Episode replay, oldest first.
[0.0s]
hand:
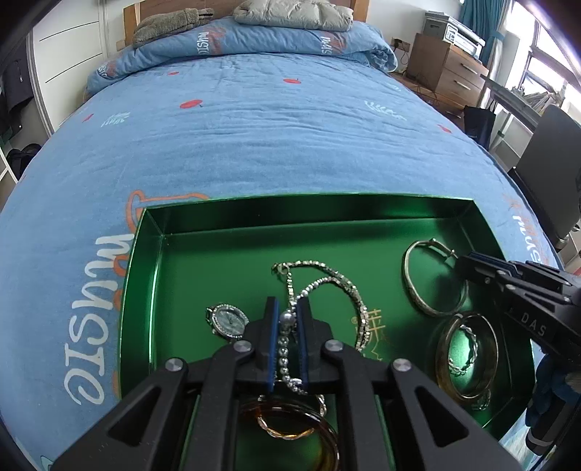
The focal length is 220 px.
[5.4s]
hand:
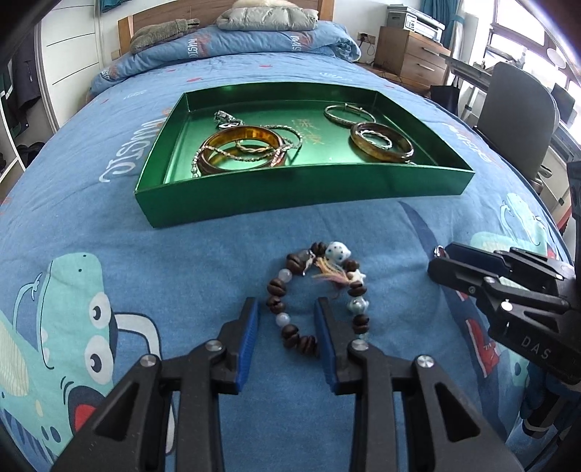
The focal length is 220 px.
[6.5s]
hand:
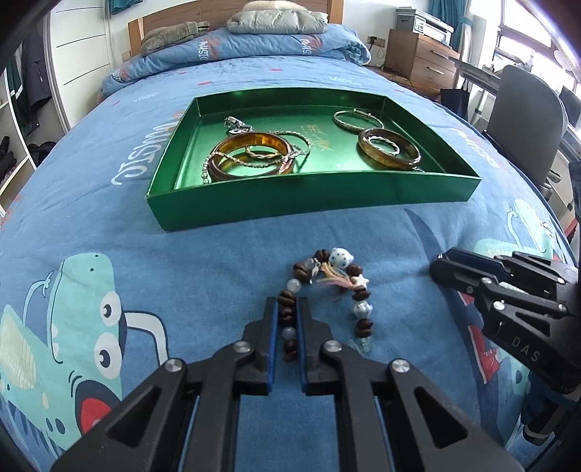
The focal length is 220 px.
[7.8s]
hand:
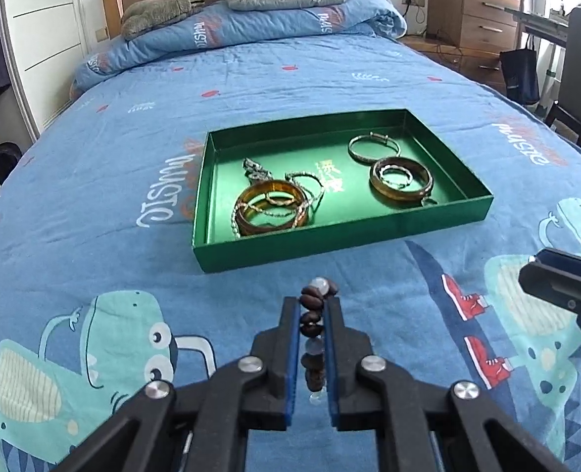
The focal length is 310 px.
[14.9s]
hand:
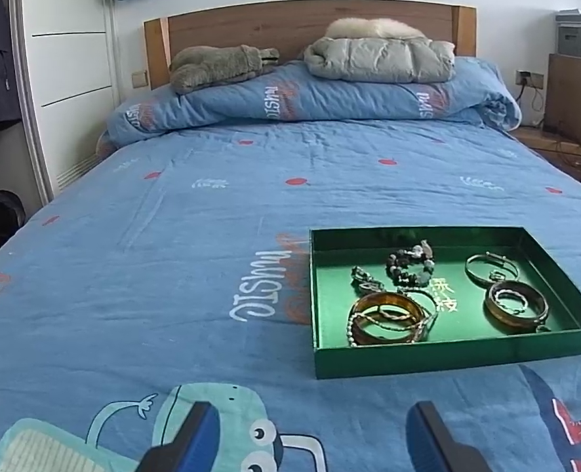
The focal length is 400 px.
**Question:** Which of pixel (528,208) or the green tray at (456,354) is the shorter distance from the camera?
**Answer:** The green tray at (456,354), by the look of it.

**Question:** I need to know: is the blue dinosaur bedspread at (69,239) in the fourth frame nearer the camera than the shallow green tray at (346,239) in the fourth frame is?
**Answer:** no

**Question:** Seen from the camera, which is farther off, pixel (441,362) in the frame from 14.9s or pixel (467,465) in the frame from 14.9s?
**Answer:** Pixel (441,362) in the frame from 14.9s is further away.

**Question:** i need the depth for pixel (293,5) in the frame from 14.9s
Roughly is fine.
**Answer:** Depth: 165 cm.

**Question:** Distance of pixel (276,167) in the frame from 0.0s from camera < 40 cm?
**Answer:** yes

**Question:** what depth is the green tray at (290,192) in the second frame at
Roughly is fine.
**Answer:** Approximately 14 cm.

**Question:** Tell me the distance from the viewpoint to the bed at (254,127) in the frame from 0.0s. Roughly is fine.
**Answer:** It's roughly 26 cm from the lens.

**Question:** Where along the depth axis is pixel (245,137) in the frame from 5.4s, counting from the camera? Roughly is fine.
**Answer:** Maybe 19 cm.

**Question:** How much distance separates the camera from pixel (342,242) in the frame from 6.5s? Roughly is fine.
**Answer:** About 14 cm from the camera.

